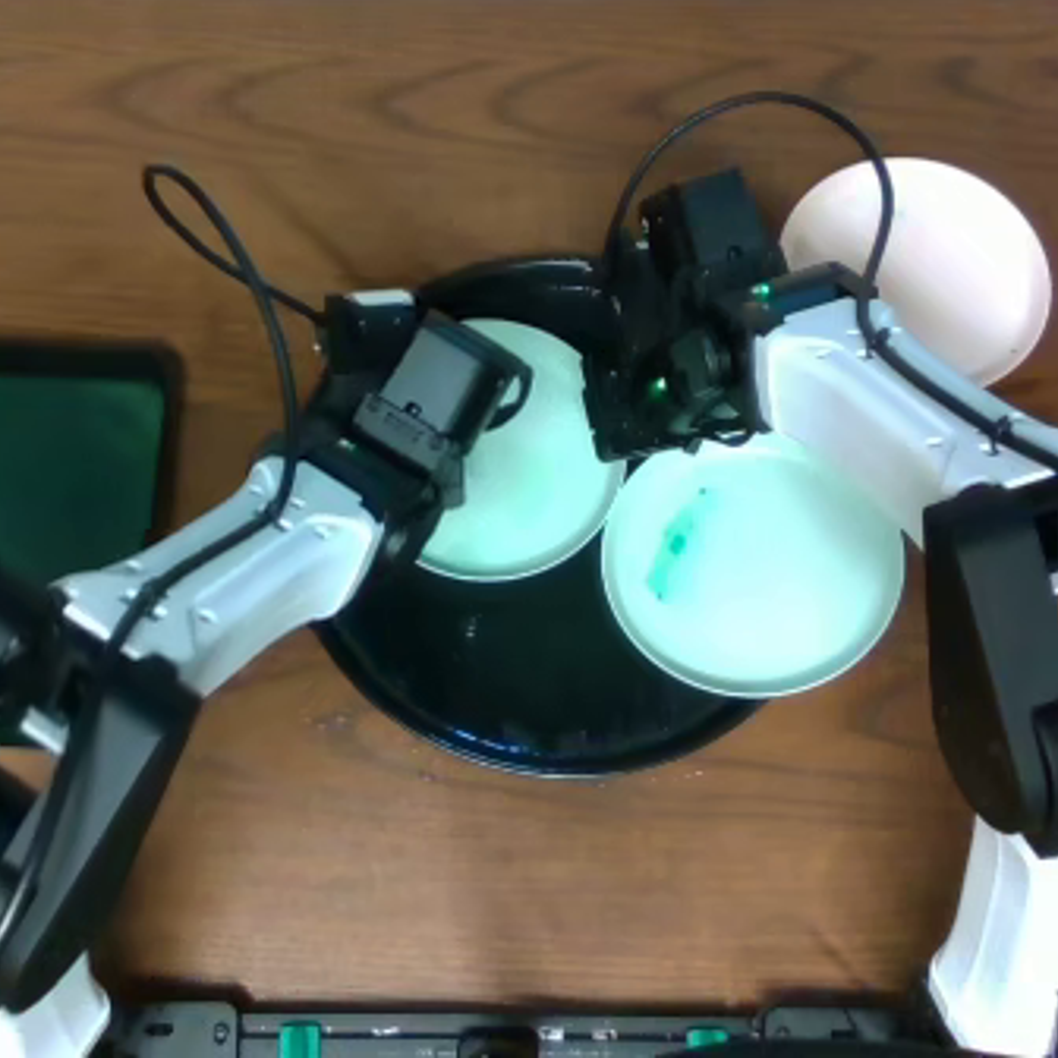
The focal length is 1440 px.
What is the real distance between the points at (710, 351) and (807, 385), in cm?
6.7
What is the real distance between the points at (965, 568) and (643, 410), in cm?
37.1
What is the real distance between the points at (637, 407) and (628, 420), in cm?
1.0
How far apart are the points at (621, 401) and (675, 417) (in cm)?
4.1
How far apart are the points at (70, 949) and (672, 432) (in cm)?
49.5
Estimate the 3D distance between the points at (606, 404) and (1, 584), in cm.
46.2
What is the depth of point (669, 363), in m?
0.82
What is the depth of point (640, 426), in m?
0.86
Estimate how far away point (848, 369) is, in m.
0.62
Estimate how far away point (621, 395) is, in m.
0.86
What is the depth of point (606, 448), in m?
0.86
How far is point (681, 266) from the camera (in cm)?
77.6
